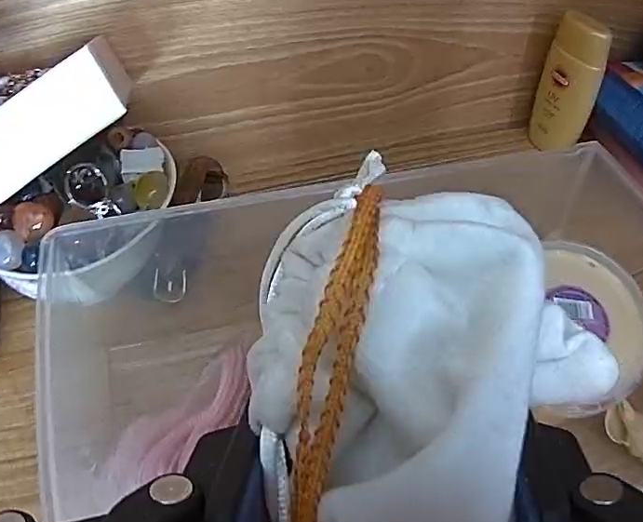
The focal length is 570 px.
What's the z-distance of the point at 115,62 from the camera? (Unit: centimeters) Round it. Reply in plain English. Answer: The point at 115,62 has a depth from the camera of 26 cm.
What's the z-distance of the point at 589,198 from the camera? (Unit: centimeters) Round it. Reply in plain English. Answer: The point at 589,198 has a depth from the camera of 27 cm.
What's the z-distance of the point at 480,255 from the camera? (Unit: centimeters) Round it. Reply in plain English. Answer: The point at 480,255 has a depth from the camera of 10 cm.
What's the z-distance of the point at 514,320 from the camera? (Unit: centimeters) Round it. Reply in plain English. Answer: The point at 514,320 has a depth from the camera of 9 cm.
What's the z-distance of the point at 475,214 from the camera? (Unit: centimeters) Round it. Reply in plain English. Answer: The point at 475,214 has a depth from the camera of 11 cm.
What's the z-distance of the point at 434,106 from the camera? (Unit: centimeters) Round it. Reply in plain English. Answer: The point at 434,106 has a depth from the camera of 37 cm.
